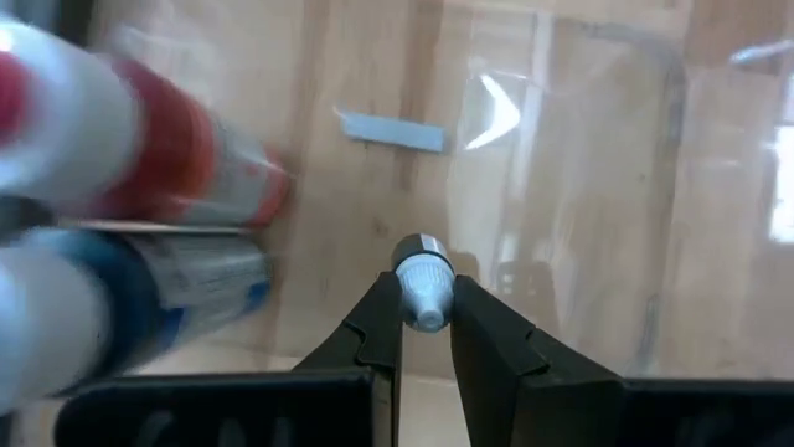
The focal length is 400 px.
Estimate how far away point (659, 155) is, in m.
0.15
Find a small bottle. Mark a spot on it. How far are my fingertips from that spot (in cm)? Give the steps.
Where the fingertips would meet: at (437, 297), depth ≈ 11.0 cm
Small bottle: at (114, 296), depth ≈ 7.9 cm
Ahead = object depth - fingertip depth = 7.9 - 11.0 = -3.1 cm
Right of the fingertips ≈ -6.7 cm
Down from the fingertips ≈ -0.5 cm
Distance = √(ahead² + right² + down²) = √((-3.1)² + (-6.7)² + (-0.5)²) = 7.4 cm
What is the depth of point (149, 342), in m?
0.09
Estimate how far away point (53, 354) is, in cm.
6.6
